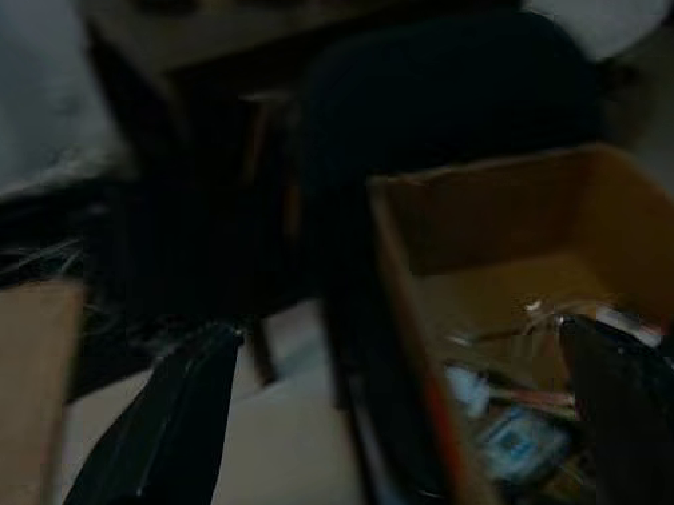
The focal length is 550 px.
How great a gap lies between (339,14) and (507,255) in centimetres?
47.0

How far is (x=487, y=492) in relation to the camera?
1.253ft

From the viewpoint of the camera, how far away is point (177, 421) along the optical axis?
7.7 cm

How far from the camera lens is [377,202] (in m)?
0.681

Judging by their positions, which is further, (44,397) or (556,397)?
(556,397)

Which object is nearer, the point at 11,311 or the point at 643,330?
the point at 11,311

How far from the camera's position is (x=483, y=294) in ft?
2.468

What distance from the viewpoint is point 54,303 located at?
34.1 centimetres

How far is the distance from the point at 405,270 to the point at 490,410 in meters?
0.188

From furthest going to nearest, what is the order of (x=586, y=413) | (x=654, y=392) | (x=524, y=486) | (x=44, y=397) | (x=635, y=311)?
(x=635, y=311) → (x=524, y=486) → (x=44, y=397) → (x=586, y=413) → (x=654, y=392)

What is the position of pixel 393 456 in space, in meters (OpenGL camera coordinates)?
(0.061, -0.216, -0.580)

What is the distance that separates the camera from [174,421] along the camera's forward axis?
7.7 centimetres

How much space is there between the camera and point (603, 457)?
9.1 centimetres

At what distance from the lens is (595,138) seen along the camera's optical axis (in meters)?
0.717

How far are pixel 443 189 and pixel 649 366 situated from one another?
0.634 m

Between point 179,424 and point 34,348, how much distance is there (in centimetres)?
28.4

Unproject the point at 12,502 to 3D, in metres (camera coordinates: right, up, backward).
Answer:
(-0.143, -0.111, -0.243)

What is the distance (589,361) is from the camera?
0.322ft

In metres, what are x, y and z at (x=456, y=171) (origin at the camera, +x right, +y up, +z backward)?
(0.153, 0.103, -0.693)

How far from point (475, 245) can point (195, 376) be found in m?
0.714

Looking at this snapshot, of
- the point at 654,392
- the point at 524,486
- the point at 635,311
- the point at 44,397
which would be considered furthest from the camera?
the point at 635,311

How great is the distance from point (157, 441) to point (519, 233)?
0.748 meters

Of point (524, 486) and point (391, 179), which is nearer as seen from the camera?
point (524, 486)
